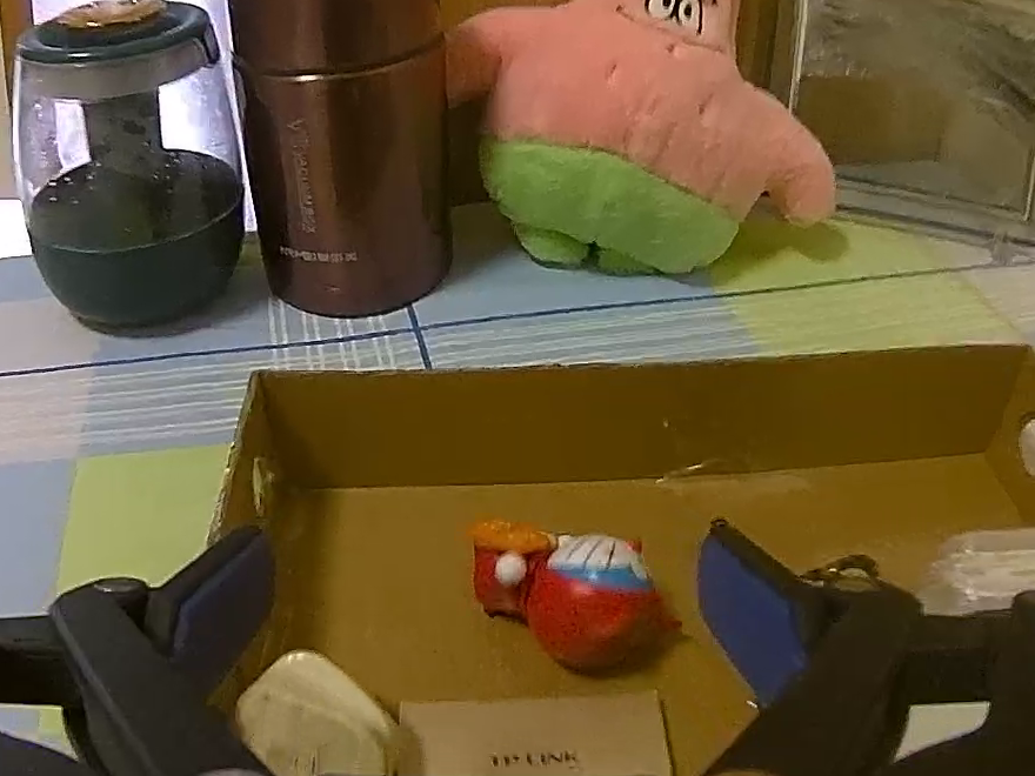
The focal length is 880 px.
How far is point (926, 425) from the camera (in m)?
0.358
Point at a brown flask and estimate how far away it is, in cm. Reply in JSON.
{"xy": [339, 67], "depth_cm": 40.3}
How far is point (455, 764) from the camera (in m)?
0.254
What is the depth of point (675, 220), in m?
0.456
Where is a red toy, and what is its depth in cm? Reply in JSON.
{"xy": [587, 597], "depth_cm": 27.1}
